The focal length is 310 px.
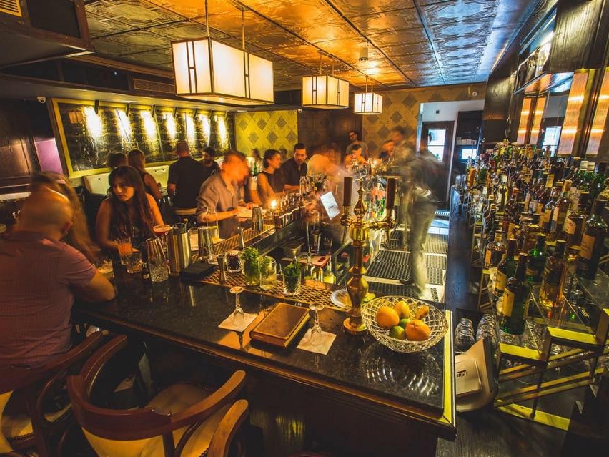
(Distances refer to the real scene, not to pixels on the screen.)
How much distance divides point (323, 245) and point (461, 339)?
1.58 meters

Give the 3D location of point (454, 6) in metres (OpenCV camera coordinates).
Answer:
(1.36, -2.02, 2.81)

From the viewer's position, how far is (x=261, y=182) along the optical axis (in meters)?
4.66

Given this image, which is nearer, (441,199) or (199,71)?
(199,71)

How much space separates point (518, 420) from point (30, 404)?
7.68 feet

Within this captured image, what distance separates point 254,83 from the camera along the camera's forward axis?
2431mm

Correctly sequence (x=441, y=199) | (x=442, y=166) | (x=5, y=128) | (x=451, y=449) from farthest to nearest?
(x=441, y=199)
(x=5, y=128)
(x=442, y=166)
(x=451, y=449)

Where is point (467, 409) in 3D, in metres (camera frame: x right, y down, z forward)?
(0.83, 0.92, 1.57)

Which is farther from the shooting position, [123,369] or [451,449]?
[123,369]

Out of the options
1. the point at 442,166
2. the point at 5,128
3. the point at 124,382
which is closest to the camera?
the point at 124,382

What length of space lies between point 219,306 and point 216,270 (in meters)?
0.51

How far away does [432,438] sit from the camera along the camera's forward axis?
1174 millimetres

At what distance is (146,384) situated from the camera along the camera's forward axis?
235cm

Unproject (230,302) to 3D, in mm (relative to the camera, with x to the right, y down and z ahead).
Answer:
(-442, 440, 1850)

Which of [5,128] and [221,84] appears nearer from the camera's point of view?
[221,84]

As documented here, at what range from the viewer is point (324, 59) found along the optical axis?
474 cm

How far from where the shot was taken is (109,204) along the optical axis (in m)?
2.94

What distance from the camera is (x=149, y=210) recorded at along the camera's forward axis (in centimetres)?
314

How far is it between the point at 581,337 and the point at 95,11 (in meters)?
4.26

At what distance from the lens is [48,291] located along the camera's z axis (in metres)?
1.54

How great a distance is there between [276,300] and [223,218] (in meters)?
1.86

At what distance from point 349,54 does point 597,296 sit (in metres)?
4.22

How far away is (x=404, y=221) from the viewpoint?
5.61 m
